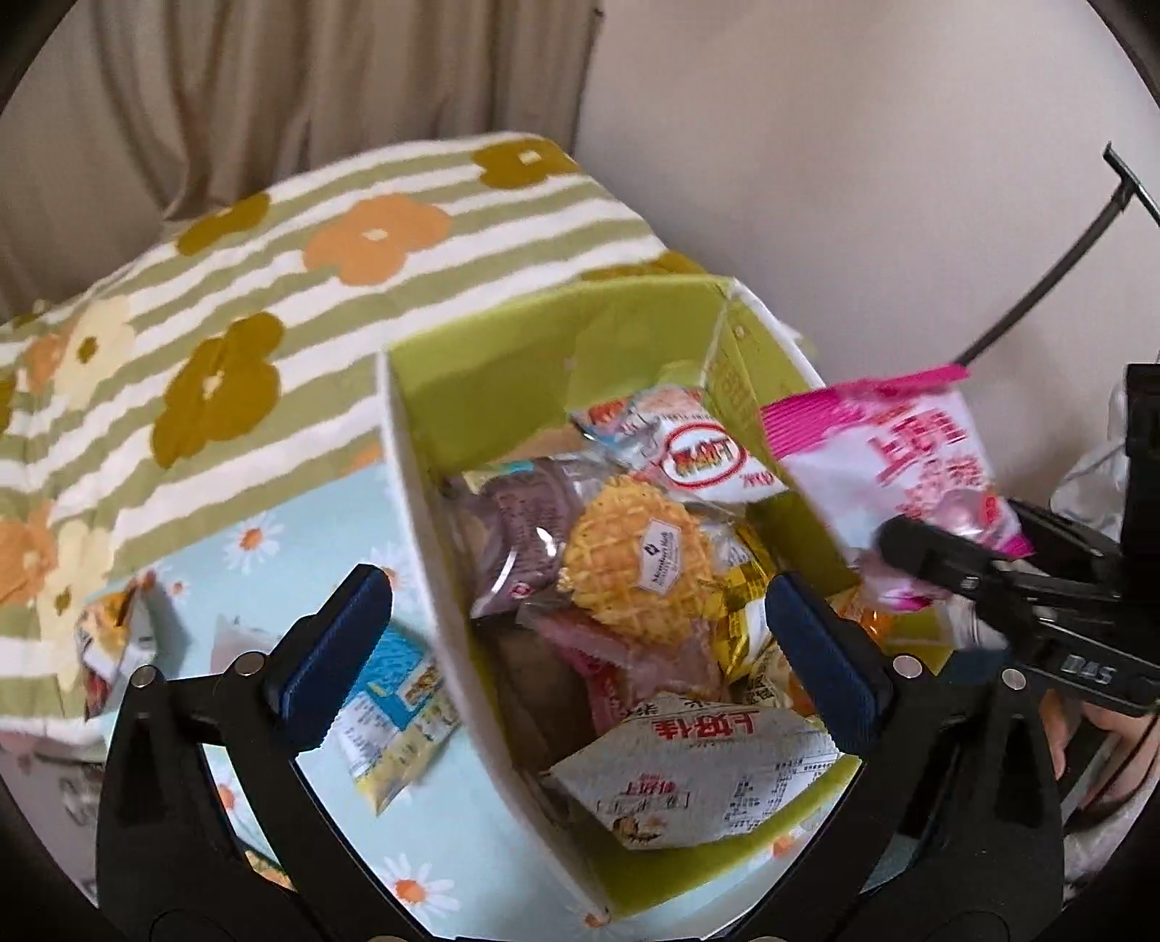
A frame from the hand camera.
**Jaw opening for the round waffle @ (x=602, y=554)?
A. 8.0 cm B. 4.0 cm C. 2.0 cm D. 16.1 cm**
A

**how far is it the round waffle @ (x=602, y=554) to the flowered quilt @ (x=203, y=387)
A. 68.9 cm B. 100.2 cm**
A

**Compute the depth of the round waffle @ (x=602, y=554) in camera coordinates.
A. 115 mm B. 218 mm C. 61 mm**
B

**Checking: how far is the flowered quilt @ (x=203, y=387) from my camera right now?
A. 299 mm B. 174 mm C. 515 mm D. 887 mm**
C

